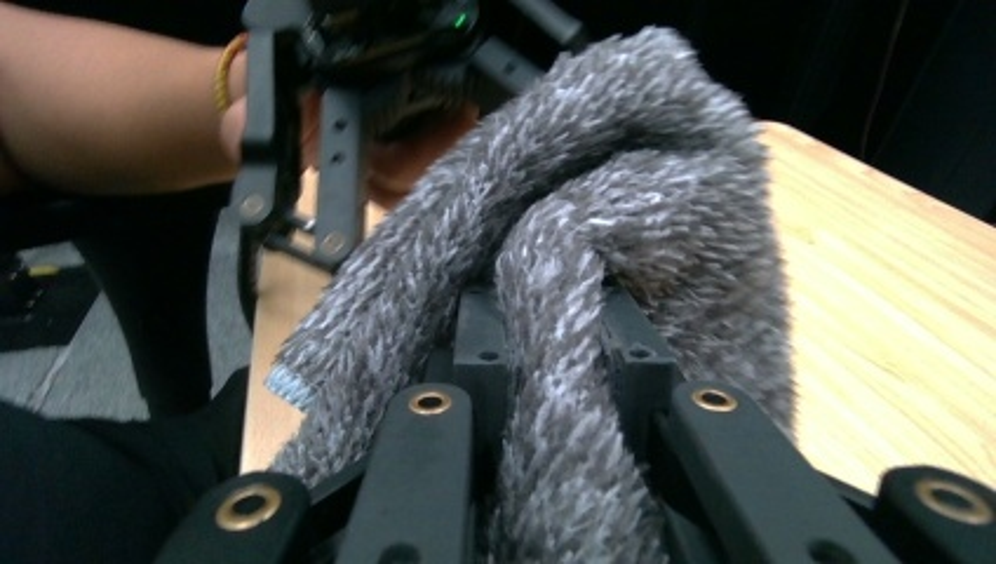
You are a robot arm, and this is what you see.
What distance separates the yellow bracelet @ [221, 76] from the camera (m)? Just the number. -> 0.239
